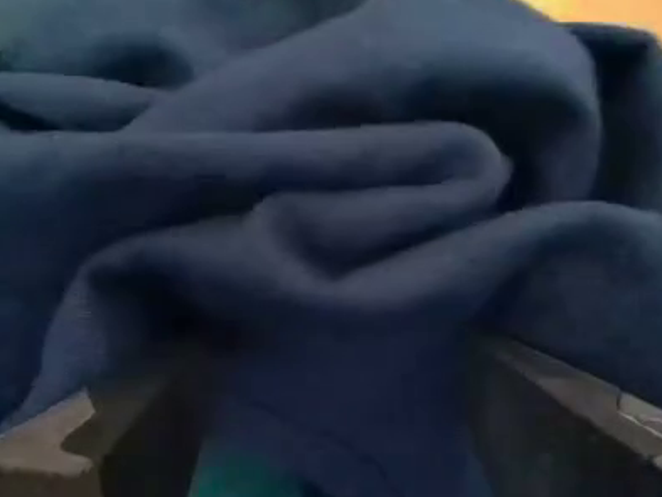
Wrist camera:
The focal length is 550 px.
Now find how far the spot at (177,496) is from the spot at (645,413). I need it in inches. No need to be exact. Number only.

3

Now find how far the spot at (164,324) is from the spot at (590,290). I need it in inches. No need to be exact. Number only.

3

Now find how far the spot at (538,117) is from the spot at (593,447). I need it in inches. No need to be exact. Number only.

3

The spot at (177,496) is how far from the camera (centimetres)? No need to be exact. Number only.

8

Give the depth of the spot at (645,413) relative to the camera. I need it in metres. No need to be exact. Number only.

0.07

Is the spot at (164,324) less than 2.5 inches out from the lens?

no

